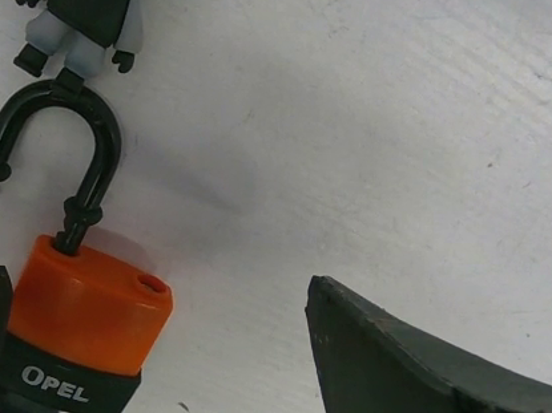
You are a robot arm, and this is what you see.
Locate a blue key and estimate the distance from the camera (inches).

I can't find the blue key in this picture.

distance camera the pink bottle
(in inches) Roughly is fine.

I can't answer that: there isn't a pink bottle in the photo.

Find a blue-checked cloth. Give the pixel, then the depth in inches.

I can't spot any blue-checked cloth.

